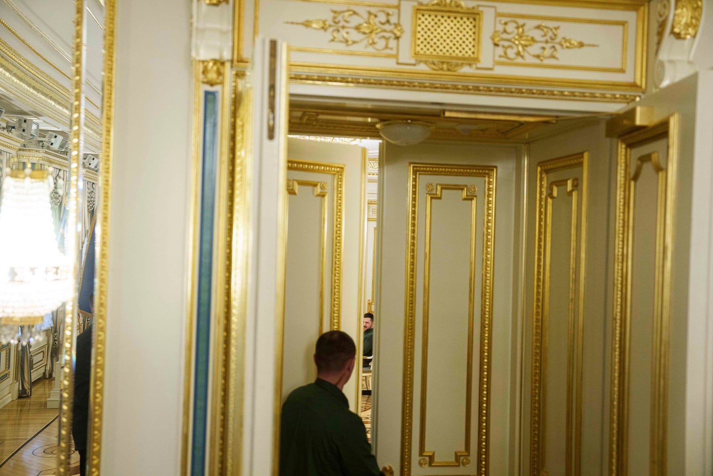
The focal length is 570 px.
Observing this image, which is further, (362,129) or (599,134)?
(362,129)

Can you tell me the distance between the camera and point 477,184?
2.84 metres

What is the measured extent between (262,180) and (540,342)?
1.72 metres

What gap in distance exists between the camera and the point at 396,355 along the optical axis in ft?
9.18

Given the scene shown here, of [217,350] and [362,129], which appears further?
[362,129]

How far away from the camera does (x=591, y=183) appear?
2.09m

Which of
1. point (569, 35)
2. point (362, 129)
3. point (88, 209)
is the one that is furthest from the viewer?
point (88, 209)

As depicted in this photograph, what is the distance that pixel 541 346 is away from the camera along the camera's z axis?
8.07 feet

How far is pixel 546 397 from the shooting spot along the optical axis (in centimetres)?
240

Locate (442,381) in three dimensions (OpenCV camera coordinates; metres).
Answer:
(0.43, 0.71, 2.83)

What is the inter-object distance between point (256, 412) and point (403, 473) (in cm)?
183

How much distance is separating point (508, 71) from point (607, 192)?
543 mm

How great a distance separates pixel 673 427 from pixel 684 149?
2.46 ft

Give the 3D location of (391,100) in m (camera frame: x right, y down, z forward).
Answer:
(0.12, -0.47, 1.96)

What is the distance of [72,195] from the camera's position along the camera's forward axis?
179 centimetres

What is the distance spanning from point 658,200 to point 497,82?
2.19 feet

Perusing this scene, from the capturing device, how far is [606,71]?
2.02m

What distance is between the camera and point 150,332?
1.87 m

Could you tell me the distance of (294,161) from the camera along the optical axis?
2.62 metres

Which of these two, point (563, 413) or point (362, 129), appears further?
point (362, 129)

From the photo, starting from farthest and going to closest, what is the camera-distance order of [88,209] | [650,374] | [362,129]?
[88,209]
[362,129]
[650,374]

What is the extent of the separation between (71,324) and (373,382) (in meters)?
1.48

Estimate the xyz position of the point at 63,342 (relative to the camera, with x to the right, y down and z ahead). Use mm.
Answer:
(-934, 332, 1819)
